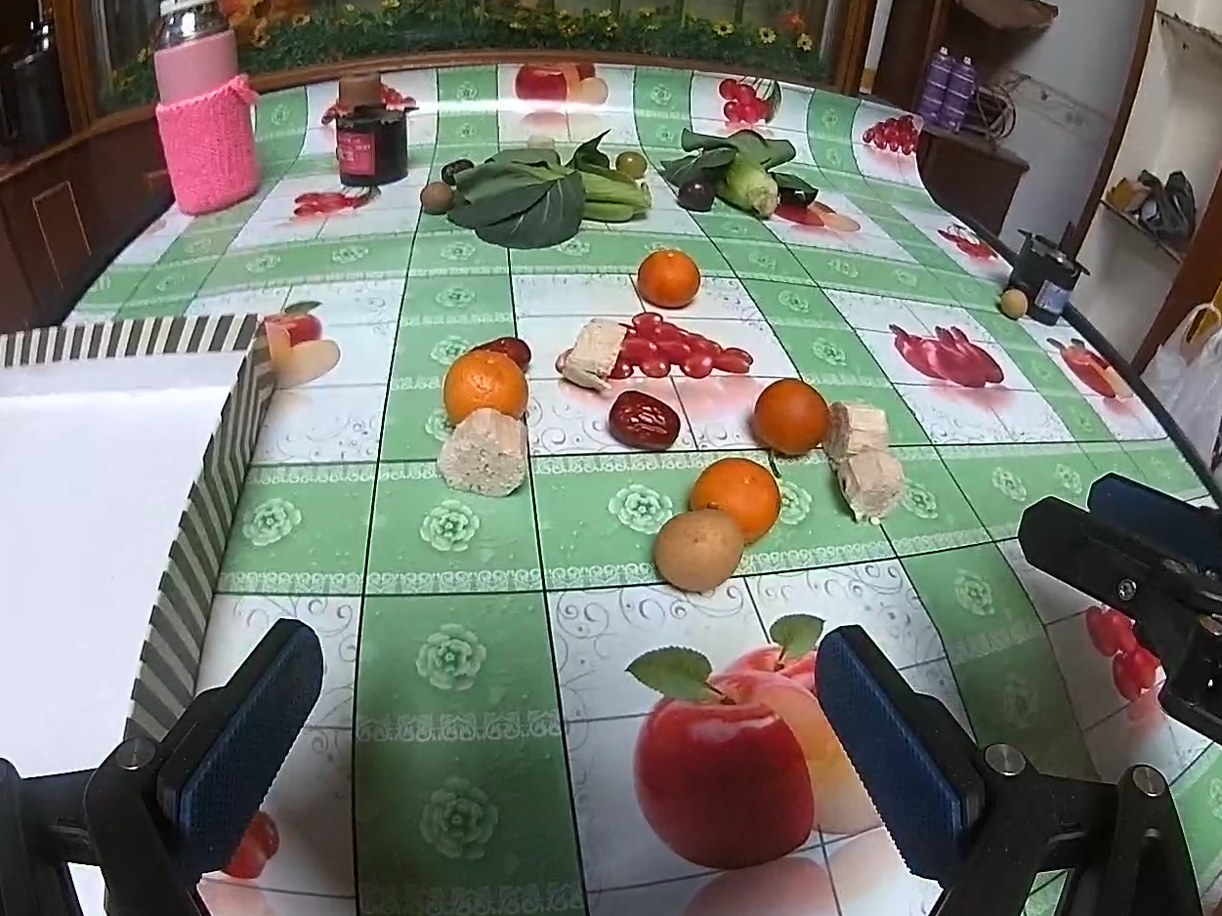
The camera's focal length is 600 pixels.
Centered and lined up on top of the brown fruit at pixel (696,551), would the dark jar extend past both ends of it? Answer: yes
If the gripper were lined up over the dark jar but meant to reach the brown fruit at pixel (696,551), which way should it shift in the image, right or left? Answer: right
If objects were handed over in order from the top of the image to the bottom, which of the dark jar or the brown fruit at pixel (696,551) would be handed over first? Answer: the dark jar
From the camera's view, which side of the brown fruit at pixel (696,551) faces away from the dark jar, right or left, so a sideways reach there won't hit the dark jar? Answer: right
If I'm setting the brown fruit at pixel (696,551) down, will it need more room than the dark jar? Answer: no
Stretching a string straight from the camera to each, which of the brown fruit at pixel (696,551) or the dark jar needs more string? Answer: the dark jar
